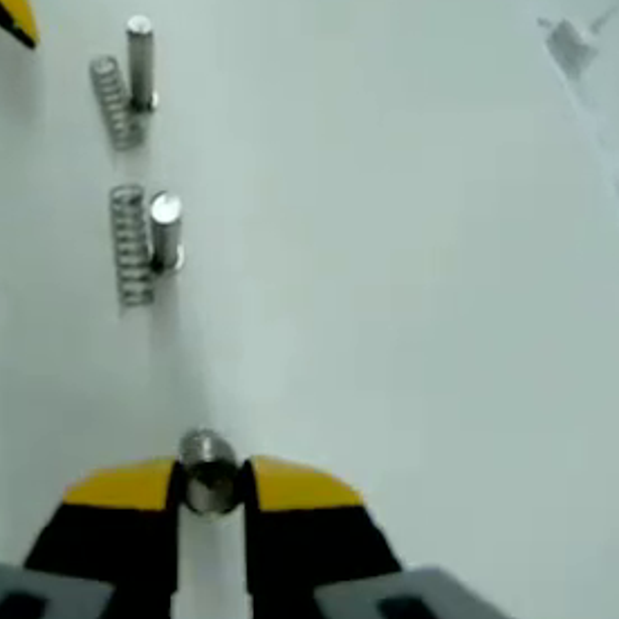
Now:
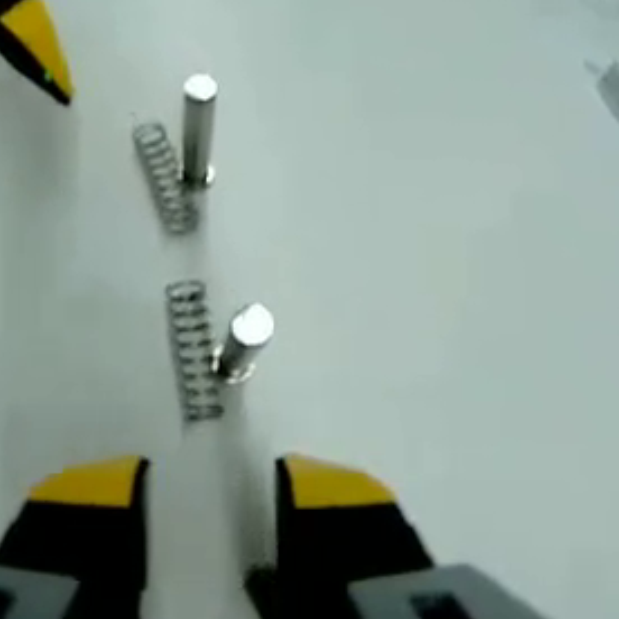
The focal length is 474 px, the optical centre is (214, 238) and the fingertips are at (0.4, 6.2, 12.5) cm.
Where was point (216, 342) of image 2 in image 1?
[148, 234]
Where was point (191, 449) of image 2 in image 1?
[126, 333]
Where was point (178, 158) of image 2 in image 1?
[126, 86]
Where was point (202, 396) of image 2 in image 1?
[136, 282]
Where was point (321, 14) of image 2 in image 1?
out of view
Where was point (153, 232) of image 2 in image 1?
[103, 149]
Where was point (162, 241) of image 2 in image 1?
[110, 155]
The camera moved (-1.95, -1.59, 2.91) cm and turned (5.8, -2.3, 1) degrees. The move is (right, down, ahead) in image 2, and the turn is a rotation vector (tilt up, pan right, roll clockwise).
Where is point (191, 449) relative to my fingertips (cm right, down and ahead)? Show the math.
Match in image 1: (126, 333)
Lens distortion: too large to triangulate
Estimated depth ≈ 16.0 cm
Right of the camera ≈ -0.8 cm
Down from the camera ≈ 7.7 cm
Offset = (right, down, depth) - fingertips = (-0.8, 7.7, 16.0) - (0.4, 6.2, 12.5) = (-1.2, 1.5, 3.5) cm
Between the fingers? no
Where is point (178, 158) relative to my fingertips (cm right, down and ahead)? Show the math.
Match in image 1: (126, 86)
Lens distortion: too large to triangulate
Estimated depth ≈ 21.7 cm
Right of the camera = (x - centre x) · depth / focal length = (178 - 214) · 21.7 / 474 = -1.6 cm
Down from the camera = (y - centre y) · depth / focal length = (158 - 238) · 21.7 / 474 = -3.7 cm
Offset = (right, down, depth) - fingertips = (-1.6, -3.7, 21.7) - (0.4, 6.2, 12.5) = (-2.0, -9.9, 9.2) cm
Between the fingers? no
